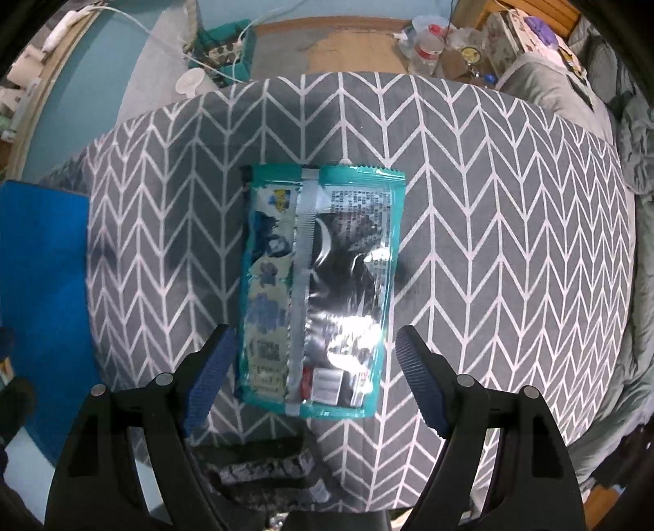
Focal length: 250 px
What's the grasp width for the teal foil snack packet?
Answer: 85 mm
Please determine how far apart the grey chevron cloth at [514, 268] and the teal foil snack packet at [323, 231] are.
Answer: 139 mm
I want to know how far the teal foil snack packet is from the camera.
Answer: 131 mm
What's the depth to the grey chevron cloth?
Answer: 139 mm
